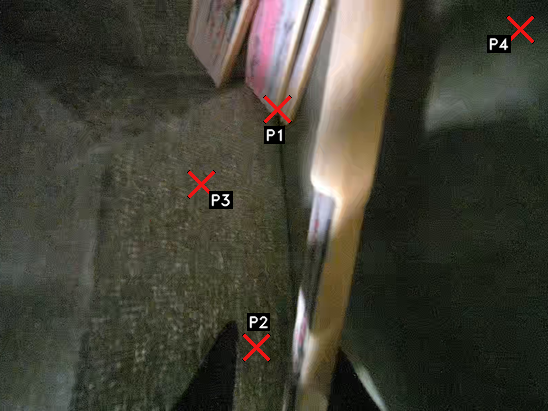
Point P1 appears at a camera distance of 14 cm.
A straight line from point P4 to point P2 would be 12 cm long.
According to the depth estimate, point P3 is 12 cm from the camera.
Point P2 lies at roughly 11 cm from the camera.
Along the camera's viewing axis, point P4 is 4 cm out.
